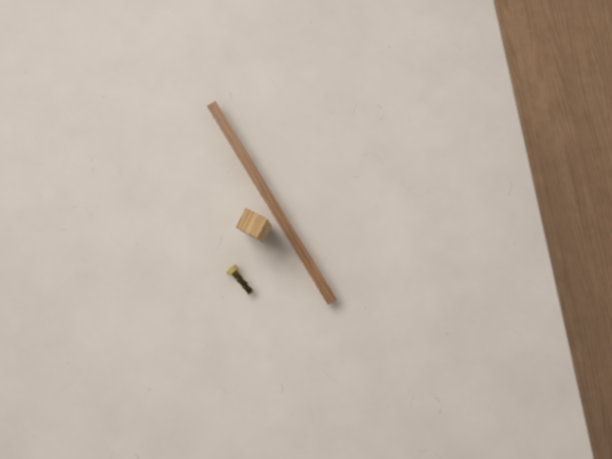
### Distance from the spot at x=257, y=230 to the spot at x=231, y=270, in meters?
Roughly 0.075 m

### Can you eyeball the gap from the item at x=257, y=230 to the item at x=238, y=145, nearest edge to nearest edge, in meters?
Roughly 0.006 m

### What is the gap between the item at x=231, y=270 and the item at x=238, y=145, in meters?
Roughly 0.054 m

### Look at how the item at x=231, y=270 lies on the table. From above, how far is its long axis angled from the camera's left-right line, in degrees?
Roughly 50°

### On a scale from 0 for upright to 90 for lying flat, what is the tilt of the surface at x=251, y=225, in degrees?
Roughly 90°

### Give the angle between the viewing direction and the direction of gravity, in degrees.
Roughly 5°

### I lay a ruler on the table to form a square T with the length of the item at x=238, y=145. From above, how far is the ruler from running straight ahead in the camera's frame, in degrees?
Roughly 59°

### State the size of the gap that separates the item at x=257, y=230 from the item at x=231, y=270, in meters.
Roughly 0.031 m

